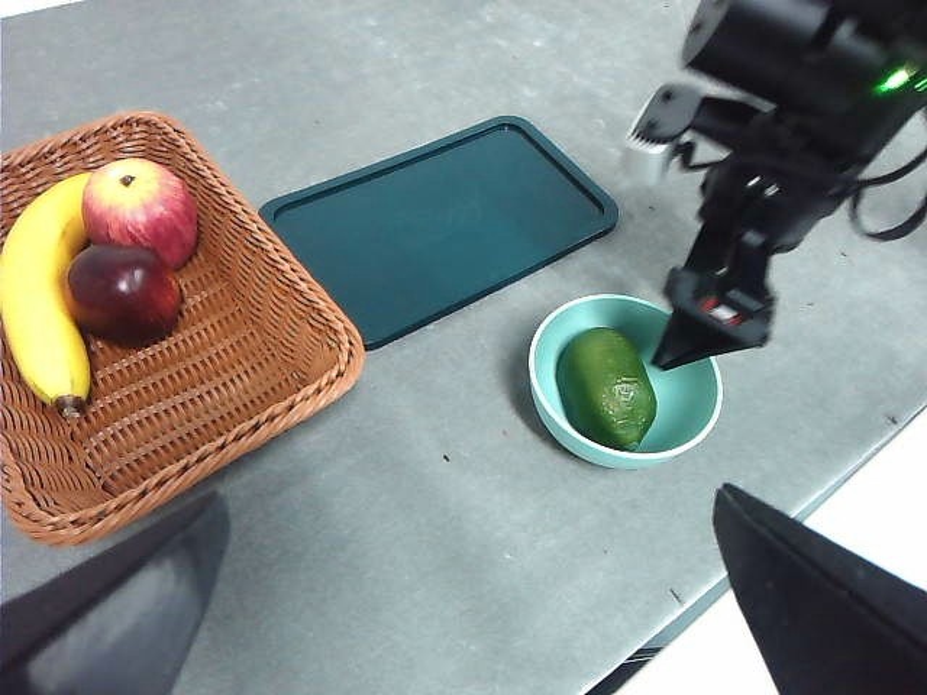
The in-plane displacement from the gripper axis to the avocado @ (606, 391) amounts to 81 millimetres to the right and 98 millimetres down.
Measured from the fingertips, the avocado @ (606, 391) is 297 millimetres away.
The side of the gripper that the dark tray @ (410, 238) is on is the left.
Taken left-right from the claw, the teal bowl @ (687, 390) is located 137 millimetres to the right.
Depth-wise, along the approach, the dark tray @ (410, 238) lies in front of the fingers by 418 millimetres.
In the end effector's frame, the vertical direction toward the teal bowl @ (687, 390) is down.
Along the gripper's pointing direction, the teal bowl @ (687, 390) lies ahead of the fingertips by 286 millimetres.
